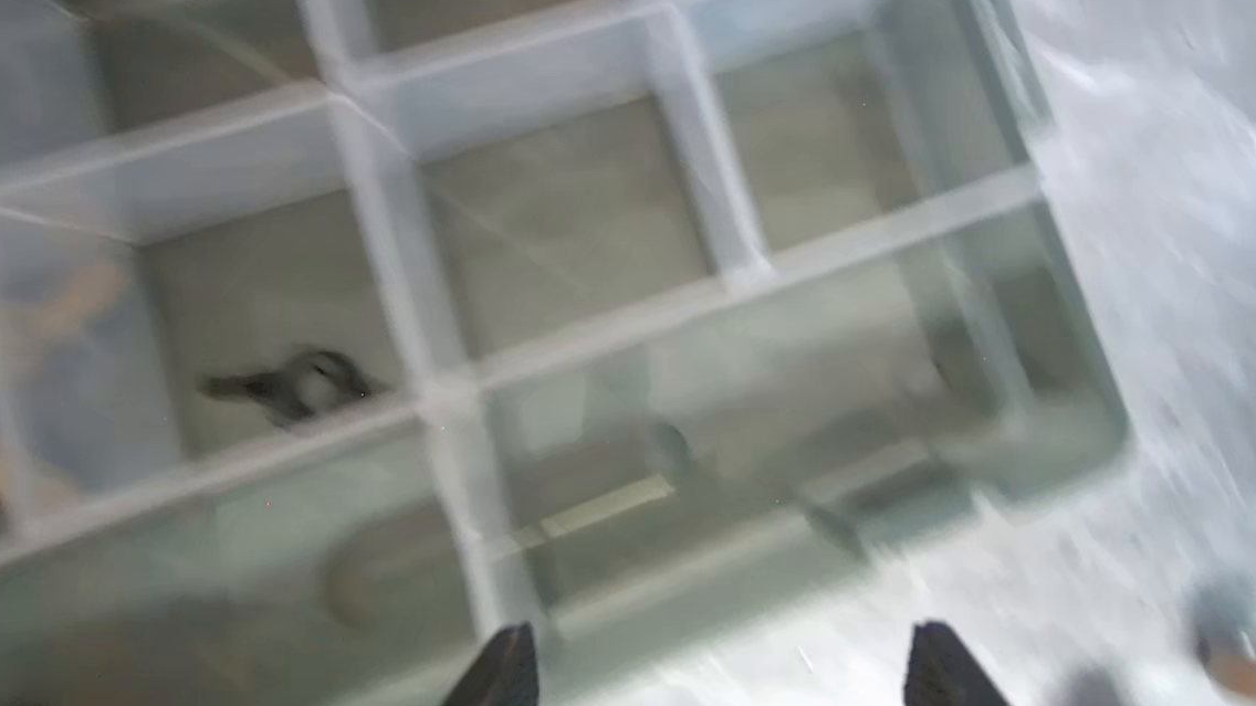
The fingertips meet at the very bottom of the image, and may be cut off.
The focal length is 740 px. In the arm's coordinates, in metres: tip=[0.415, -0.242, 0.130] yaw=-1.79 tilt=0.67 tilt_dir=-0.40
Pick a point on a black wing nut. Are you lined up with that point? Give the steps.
Black wing nut: at (293, 385)
Spot straight below the gripper: (658, 528)
Error right in the picture ≈ -0.095 m
Error up in the picture ≈ 0.035 m
Picture right, in the arm's axes = (cos(yaw), sin(yaw)) = (cos(-1.79), sin(-1.79)) = (-0.217, -0.976)
Picture up, in the arm's axes = (-sin(yaw), cos(yaw)) = (0.976, -0.217)
Move = error right · picture right + error up · picture up = -0.095 · (-0.217, -0.976) + 0.035 · (0.976, -0.217) = (0.055, 0.085) m
Goal = tip + move = (0.415, -0.242) + (0.055, 0.085) = (0.470, -0.157) m
Length of the move = √(0.055² + 0.085²) = 0.101 m
Lined up (within 0.02 m)? 0.101 ≥ 0.02, so no
